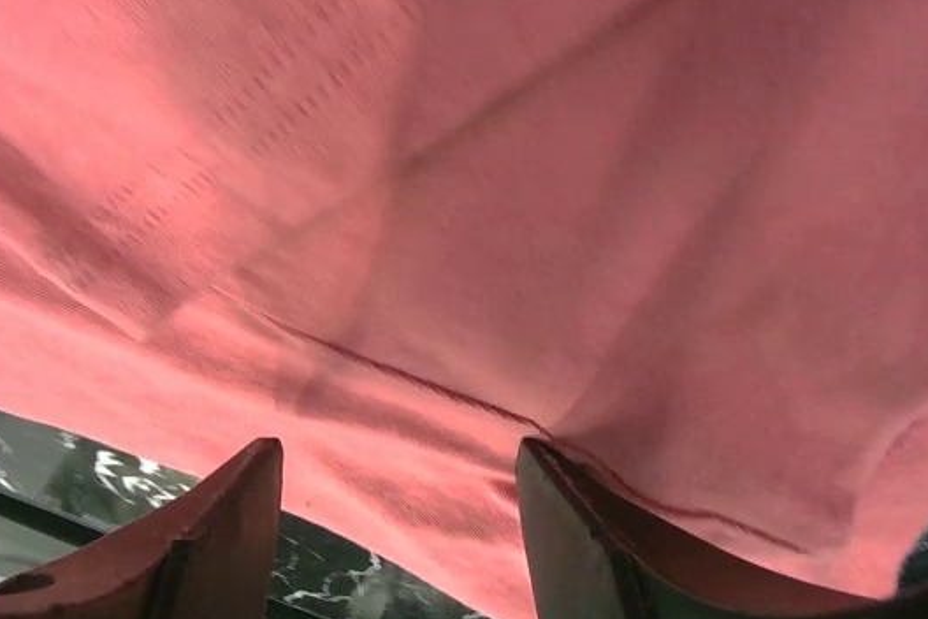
Does the ray from the fingers go within 2.6 centimeters of the salmon-red cloth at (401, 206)?
Answer:
no
How much reach is still needed along the approach axis to get level with the salmon-red cloth (cm)?
Answer:
0.7 centimeters
